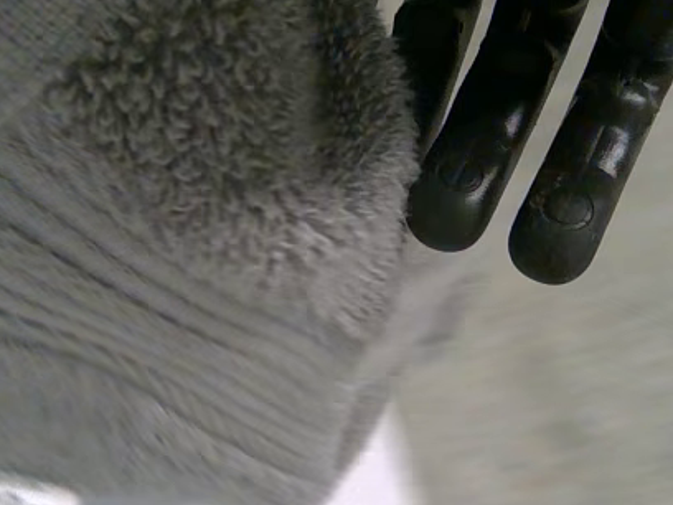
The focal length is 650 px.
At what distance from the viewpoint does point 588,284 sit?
573mm

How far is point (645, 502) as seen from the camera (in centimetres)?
55.2

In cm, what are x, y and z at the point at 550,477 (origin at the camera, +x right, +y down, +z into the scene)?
(19.6, 20.7, 58.5)

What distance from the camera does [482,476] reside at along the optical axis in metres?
0.61

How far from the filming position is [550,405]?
58.5cm

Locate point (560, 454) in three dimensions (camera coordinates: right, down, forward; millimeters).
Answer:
(204, 184, 582)

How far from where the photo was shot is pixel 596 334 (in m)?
0.57

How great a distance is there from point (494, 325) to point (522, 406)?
79 mm

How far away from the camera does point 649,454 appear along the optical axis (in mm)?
551

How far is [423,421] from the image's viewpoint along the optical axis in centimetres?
63.4

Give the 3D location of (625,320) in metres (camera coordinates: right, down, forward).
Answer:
(0.254, 0.060, 0.560)

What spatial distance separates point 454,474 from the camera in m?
0.62

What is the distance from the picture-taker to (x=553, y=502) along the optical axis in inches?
22.97

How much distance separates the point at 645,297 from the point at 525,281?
103 millimetres
